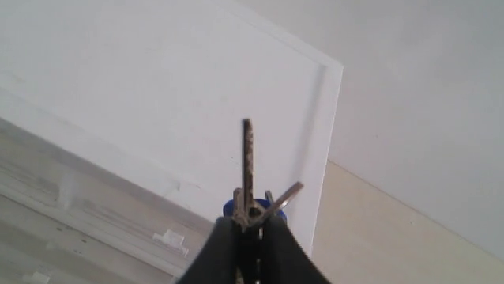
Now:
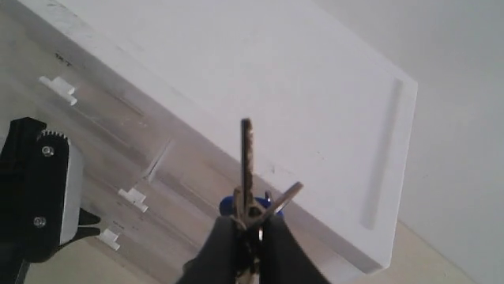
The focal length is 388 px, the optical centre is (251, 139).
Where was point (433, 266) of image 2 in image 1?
[400, 218]
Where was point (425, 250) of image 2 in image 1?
[391, 204]
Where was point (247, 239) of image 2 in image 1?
on the gripper
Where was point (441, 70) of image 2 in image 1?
[373, 34]
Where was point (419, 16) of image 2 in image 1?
out of view
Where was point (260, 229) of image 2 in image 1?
on the gripper
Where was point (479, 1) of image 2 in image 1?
out of view
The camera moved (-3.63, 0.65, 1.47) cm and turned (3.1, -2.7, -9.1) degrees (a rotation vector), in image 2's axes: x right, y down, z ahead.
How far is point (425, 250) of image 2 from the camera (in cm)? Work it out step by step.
In image 1: (391, 204)
Lens distortion: small
With the camera's turn undone = (391, 204) rotated by (-3.1, 2.7, 9.1) degrees = (400, 251)
Parallax in x = 400 - 425 = -25 px
Pixels from centre = 400 - 251 = 149 px
Depth = (focal length × move right - pixels from centre × move ahead) / parallax = (388 × (-3.63) - 149 × 1.47) / (-25) = (-1408.44 - 219.03) / (-25) = -1627.47 / (-25) = 65.1 cm
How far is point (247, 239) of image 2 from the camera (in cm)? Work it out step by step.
In image 1: it moves with the camera, so can't triangulate
Estimated depth ≈ 10.3 cm
